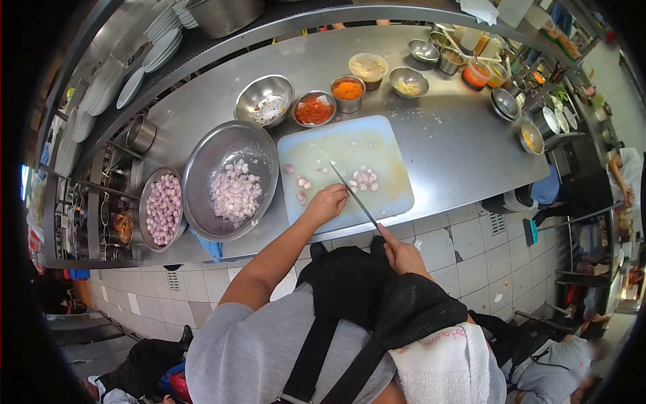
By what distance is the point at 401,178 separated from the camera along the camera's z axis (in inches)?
24.50

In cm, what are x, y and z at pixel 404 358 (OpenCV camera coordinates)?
(6.0, 15.2, 14.8)

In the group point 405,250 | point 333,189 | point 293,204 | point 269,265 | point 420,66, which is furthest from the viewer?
point 420,66

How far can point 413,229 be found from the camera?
4.707ft

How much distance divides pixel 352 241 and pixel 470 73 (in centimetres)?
126.6

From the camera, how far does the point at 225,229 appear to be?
2.094 ft

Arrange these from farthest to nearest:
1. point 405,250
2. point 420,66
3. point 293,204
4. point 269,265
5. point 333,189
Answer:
point 420,66 → point 293,204 → point 333,189 → point 405,250 → point 269,265

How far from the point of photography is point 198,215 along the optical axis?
571 mm

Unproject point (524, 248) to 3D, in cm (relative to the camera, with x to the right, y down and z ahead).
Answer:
(171.6, 46.9, 134.7)

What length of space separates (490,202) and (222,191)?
183.7 centimetres

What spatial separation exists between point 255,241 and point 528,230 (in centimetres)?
214.2

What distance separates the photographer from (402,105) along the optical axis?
28.06 inches

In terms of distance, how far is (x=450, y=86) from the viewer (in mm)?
738

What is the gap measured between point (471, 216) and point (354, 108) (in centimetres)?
131.3

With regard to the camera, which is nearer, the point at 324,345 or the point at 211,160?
the point at 324,345

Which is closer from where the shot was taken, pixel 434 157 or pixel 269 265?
pixel 269 265

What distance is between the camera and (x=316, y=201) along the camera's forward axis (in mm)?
538

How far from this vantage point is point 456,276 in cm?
136.3

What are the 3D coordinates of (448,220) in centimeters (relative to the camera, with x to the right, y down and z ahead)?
(80.7, 16.4, 143.0)

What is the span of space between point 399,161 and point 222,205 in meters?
0.603

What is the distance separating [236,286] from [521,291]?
7.698ft

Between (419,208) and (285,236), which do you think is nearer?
(285,236)

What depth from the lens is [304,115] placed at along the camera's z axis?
2.205ft
